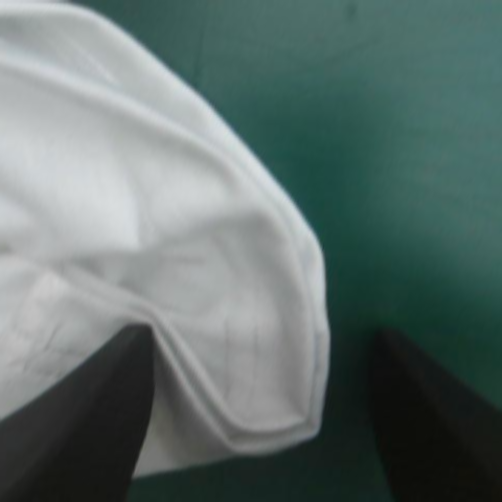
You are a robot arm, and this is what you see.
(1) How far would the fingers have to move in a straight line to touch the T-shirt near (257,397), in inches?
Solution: 0.3 in.
